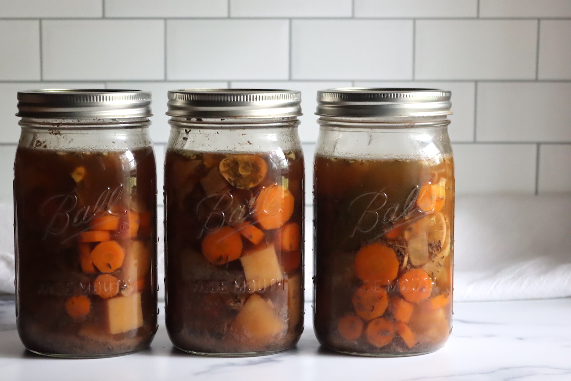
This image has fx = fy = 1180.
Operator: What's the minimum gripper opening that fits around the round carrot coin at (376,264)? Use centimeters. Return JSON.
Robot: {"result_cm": 3.0}
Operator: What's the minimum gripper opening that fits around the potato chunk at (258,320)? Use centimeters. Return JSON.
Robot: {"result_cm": 2.7}
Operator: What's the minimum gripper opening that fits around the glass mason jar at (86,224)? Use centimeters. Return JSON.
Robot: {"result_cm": 9.0}
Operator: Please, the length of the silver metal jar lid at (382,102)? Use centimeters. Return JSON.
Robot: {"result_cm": 8.5}
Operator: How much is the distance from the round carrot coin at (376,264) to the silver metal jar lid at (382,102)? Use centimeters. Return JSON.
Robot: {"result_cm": 10.5}
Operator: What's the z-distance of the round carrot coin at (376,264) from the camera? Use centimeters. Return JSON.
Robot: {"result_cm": 76.9}
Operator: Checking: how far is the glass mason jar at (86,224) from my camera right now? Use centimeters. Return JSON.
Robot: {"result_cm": 76.2}
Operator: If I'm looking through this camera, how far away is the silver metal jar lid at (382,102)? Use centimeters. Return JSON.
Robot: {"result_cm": 75.8}
